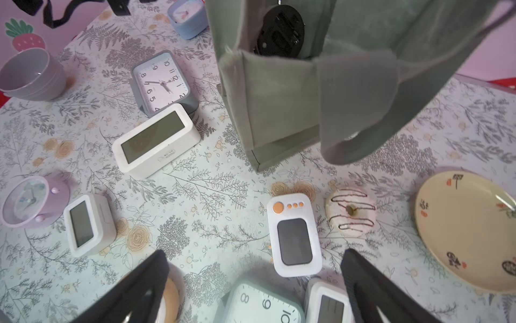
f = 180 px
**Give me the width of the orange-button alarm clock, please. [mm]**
66 mm

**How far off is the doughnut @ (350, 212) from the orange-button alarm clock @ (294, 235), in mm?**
92 mm

